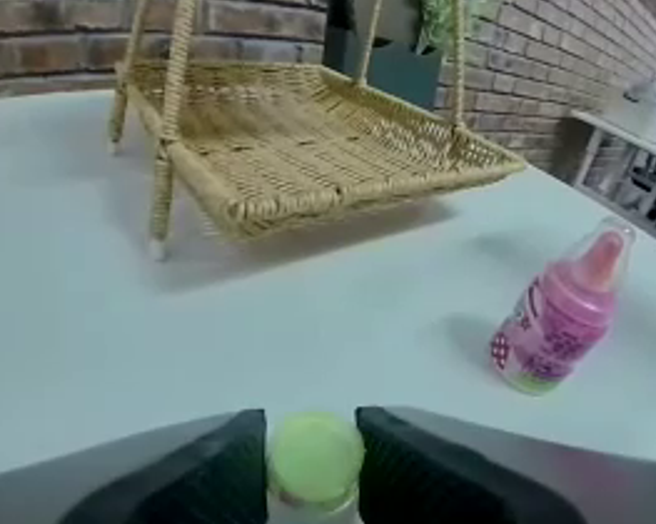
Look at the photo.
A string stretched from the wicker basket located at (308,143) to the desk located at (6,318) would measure 9 in.
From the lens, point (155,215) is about 7 in away.
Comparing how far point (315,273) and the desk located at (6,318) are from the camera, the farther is point (315,273).
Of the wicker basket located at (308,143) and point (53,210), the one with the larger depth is the wicker basket located at (308,143).
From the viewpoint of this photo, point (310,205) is 6 in away.
